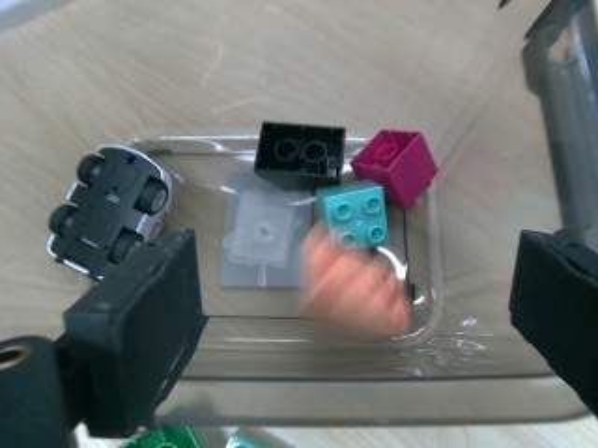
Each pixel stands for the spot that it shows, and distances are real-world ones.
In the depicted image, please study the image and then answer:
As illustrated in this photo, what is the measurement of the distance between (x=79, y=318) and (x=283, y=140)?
175 millimetres

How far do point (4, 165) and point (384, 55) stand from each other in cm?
25.6

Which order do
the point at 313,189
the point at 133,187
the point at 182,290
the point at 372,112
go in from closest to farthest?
the point at 182,290, the point at 133,187, the point at 313,189, the point at 372,112

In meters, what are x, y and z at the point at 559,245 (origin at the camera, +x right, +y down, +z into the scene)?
(0.054, 0.004, 0.081)

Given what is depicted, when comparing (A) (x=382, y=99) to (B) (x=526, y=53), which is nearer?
(B) (x=526, y=53)

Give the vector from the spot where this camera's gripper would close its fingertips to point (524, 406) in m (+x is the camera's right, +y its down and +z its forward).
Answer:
(0.034, 0.033, -0.027)

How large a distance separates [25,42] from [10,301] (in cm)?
18.3

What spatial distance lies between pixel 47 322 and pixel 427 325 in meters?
0.209

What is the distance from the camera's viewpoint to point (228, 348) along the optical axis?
0.221 meters

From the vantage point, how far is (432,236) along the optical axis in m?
0.236

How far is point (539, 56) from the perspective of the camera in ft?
0.457

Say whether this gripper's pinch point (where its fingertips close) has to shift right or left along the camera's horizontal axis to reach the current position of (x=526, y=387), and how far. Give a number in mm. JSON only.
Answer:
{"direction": "right", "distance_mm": 33}

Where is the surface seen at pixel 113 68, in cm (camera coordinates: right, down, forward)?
(-12.6, -10.6, 28.2)

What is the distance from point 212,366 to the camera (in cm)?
21.8

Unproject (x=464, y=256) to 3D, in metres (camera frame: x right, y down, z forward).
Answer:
(0.096, 0.019, 0.231)

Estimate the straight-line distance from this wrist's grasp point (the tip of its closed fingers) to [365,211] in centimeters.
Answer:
10.3

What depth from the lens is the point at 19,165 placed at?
262mm

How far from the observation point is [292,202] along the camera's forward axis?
243 millimetres

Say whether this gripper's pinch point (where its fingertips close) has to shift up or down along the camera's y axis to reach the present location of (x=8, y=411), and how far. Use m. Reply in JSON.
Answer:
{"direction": "down", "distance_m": 0.017}

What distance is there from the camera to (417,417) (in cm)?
9.1

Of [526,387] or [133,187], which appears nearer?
[526,387]

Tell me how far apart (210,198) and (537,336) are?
0.198 m

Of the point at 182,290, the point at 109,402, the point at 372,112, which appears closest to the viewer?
the point at 109,402

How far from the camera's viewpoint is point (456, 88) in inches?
10.55

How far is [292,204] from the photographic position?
24.2 cm

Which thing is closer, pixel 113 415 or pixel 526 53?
pixel 113 415

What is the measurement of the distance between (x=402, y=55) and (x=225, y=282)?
0.194 m
